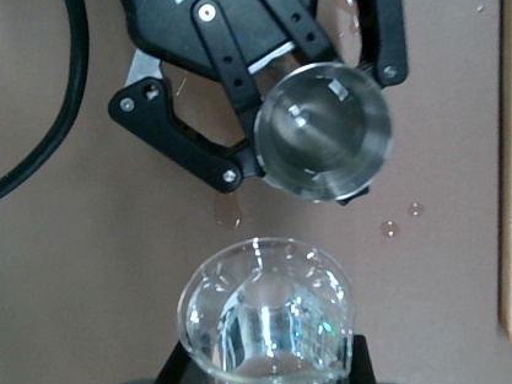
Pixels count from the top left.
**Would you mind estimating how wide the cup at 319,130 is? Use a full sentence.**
The span of the cup at 319,130 from edge to edge is 4.4 cm.

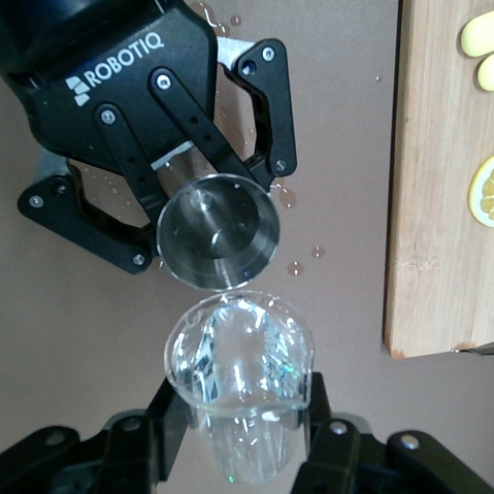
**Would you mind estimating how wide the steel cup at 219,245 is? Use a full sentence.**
The span of the steel cup at 219,245 from edge to edge is 4.6 cm.

